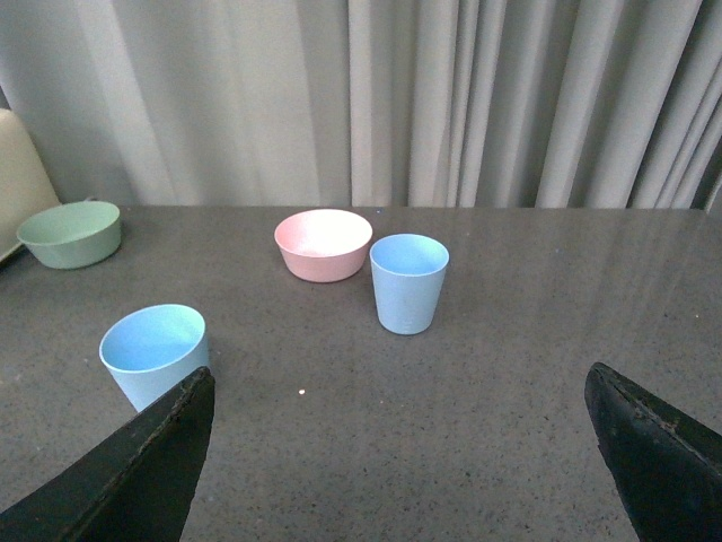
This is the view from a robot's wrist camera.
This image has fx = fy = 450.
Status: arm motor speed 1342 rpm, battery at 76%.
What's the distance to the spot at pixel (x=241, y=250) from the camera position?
0.627 meters
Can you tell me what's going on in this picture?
Two light blue cups, a pink bowl and a pale green bowl sit on a dark speckled surface in front of grey curtains, with dark gripper fingers at the lower corners.
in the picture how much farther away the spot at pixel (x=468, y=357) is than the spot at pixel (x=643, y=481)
0.358 meters
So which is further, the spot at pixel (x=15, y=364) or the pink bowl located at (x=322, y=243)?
The pink bowl located at (x=322, y=243)
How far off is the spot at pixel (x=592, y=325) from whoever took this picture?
0.481 meters
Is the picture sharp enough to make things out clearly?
Yes, the picture is sharp and evenly lit, with everything easy to make out.
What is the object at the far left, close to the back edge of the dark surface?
A pale green bowl
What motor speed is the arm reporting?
1342 rpm
